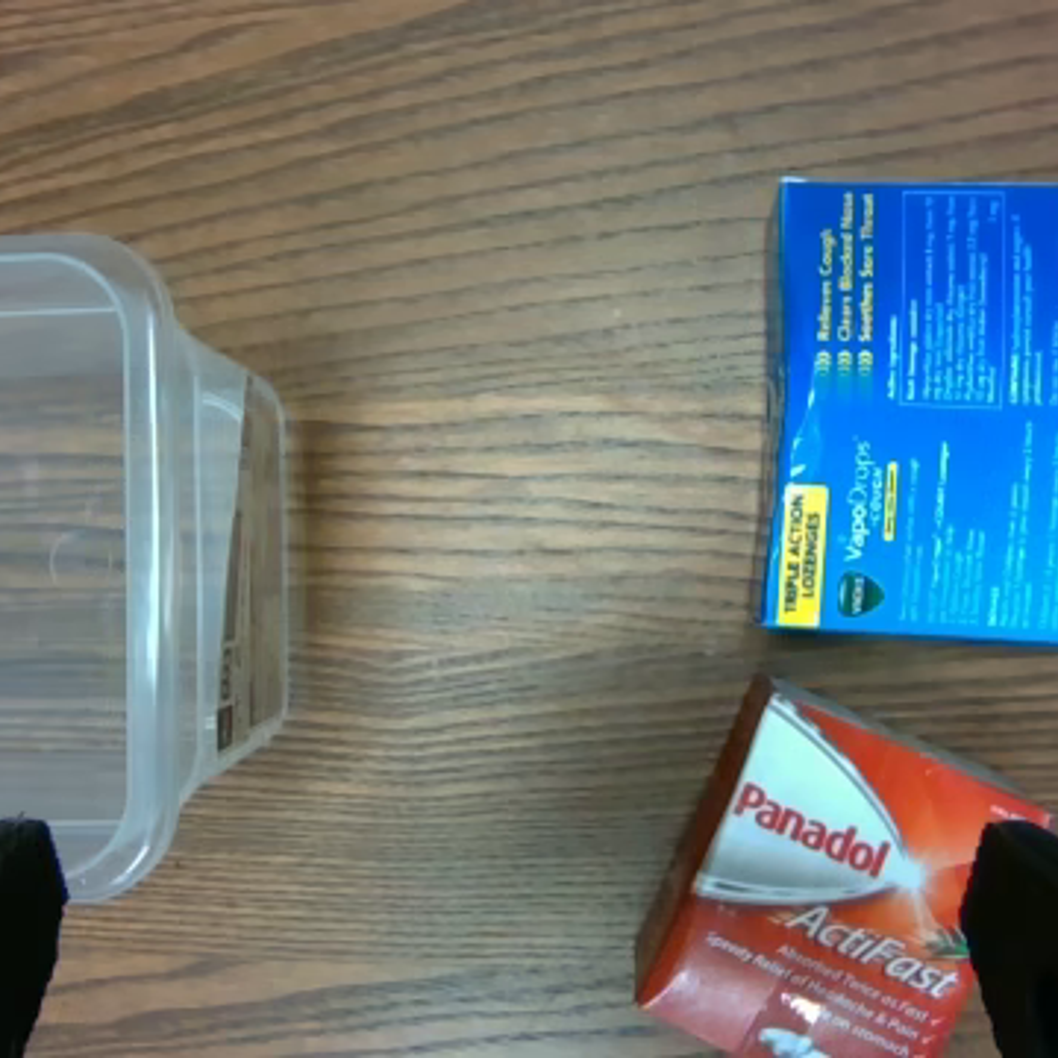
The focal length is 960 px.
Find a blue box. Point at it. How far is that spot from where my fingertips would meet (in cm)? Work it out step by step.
Where the fingertips would meet: at (497, 875), depth ≈ 9.5 cm
Blue box: at (950, 280), depth ≈ 23.1 cm
Forward = object depth - fingertip depth = 23.1 - 9.5 = 13.6 cm
Right of the fingertips ≈ 11.0 cm
Down from the fingertips ≈ -9.4 cm
Distance = sqrt(forward^2 + right^2 + down^2) = sqrt(13.6^2 + 11.0^2 + (-9.4)^2) = 19.9 cm
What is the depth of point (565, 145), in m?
0.275
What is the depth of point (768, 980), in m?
0.229
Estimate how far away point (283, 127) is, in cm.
28.8
